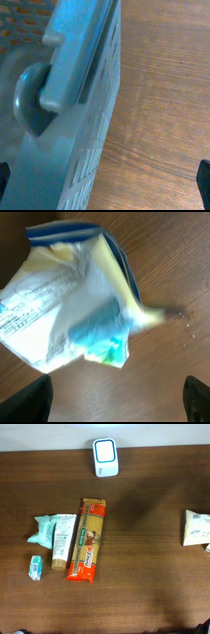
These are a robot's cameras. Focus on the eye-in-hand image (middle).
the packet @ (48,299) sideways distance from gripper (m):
0.060 left
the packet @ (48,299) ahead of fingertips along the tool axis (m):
0.085
